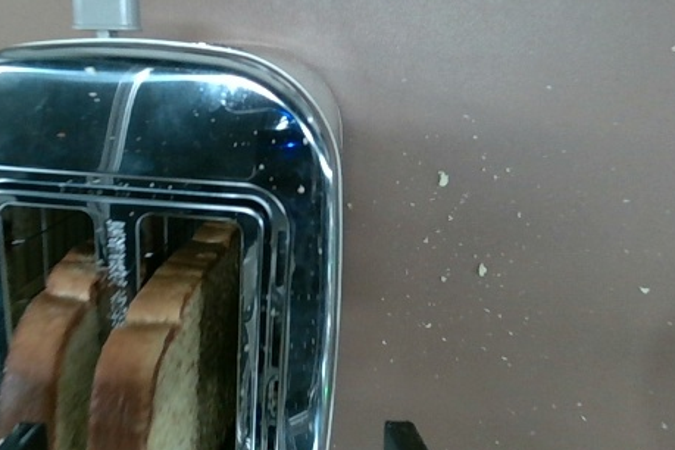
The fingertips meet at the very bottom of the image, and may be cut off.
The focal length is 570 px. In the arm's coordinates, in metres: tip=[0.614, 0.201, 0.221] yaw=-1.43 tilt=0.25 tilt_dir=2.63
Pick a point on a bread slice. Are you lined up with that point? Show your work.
Bread slice: at (162, 411)
Spot straight below the gripper: (241, 360)
Offset right in the image ~ -0.021 m
Offset up in the image ~ -0.004 m
Image right, in the arm's axes = (cos(yaw), sin(yaw)) = (cos(-1.43), sin(-1.43)) = (0.140, -0.990)
Image up, in the arm's axes = (-sin(yaw), cos(yaw)) = (0.990, 0.140)
Move = offset right * image right + offset up * image up = -0.021 * (0.140, -0.990) + (-0.004) * (0.990, 0.140) = (-0.007, 0.020) m
New position = tip + move = (0.614, 0.201) + (-0.007, 0.020) = (0.607, 0.221) m
Length of the move = sqrt((-0.007)**2 + 0.020**2) = 0.021 m
Lined up (within 0.02 m)? 0.021 >= 0.02, so no
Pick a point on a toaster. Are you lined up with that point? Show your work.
Toaster: at (112, 141)
Spot straight below the gripper: (241, 360)
Offset right in the image ~ -0.040 m
Offset up in the image ~ 0.077 m
Image right, in the arm's axes = (cos(yaw), sin(yaw)) = (cos(-1.43), sin(-1.43)) = (0.140, -0.990)
Image up, in the arm's axes = (-sin(yaw), cos(yaw)) = (0.990, 0.140)
Move = offset right * image right + offset up * image up = -0.040 * (0.140, -0.990) + 0.077 * (0.990, 0.140) = (0.071, 0.050) m
New position = tip + move = (0.614, 0.201) + (0.071, 0.050) = (0.685, 0.251) m
Length of the move = sqrt(0.071**2 + 0.050**2) = 0.087 m
Lined up (within 0.02 m)? 0.087 >= 0.02, so no
